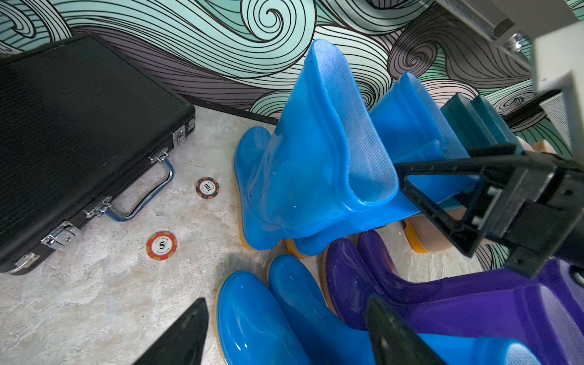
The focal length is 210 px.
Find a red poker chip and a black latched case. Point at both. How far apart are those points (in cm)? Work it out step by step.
Red poker chip: pixel (161, 245), depth ≈ 30.8 cm
Black latched case: pixel (90, 117), depth ≈ 28.5 cm
Difference in the image plane ≈ 19.3 cm
Depth difference = 30.8 − 28.5 = 2.3 cm
Straight-line distance = √(difference in the image plane² + depth difference²) = √(19.3² + 2.3²) = 19.4 cm
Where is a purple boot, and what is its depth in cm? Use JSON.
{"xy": [520, 312], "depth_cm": 17.8}
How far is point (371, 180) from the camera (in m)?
0.167
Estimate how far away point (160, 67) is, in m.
0.411
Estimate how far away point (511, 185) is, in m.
0.120
